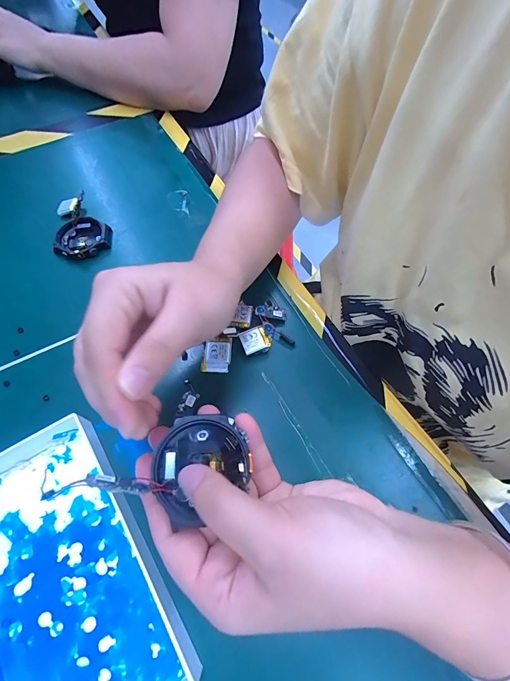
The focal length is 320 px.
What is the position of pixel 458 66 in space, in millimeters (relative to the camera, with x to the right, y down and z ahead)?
(106, -142, 167)

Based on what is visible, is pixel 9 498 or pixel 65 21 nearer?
pixel 9 498

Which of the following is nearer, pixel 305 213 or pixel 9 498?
pixel 9 498

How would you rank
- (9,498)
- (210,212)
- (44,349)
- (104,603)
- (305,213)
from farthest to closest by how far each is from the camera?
1. (210,212)
2. (305,213)
3. (44,349)
4. (9,498)
5. (104,603)

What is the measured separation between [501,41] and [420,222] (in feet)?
0.289

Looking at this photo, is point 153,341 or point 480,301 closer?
point 153,341

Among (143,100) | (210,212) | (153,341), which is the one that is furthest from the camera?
(143,100)

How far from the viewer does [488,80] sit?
0.526 ft

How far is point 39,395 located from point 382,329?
11.61 inches

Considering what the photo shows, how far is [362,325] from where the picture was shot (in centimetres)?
28.4

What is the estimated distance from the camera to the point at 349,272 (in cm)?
27.5

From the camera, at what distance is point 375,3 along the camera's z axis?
0.589 feet

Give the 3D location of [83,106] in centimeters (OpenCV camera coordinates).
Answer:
(-23.6, -32.2, 44.1)

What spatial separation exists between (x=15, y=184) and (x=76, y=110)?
0.152 meters

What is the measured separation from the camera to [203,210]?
0.365 m

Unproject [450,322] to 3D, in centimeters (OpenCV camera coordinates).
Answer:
(13.9, -1.3, 22.8)

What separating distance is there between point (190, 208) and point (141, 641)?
0.370 metres

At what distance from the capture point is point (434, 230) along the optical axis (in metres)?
0.208

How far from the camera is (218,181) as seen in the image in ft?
1.262

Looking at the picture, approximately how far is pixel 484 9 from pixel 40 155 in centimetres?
47.3

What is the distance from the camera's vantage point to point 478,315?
211 millimetres

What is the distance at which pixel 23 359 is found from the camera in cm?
27.7

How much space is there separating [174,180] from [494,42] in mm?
311
